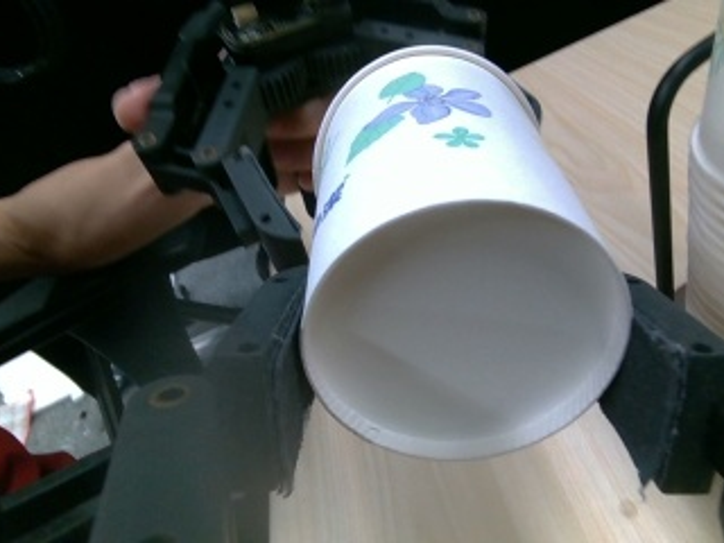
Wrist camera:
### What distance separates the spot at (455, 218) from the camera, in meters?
0.059 m

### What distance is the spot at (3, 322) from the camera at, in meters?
0.450 m

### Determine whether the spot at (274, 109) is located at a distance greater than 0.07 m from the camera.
yep

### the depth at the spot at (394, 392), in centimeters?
7.3 cm

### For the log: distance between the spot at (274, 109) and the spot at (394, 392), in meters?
0.141 m

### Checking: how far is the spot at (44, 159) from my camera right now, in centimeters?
96.2 cm

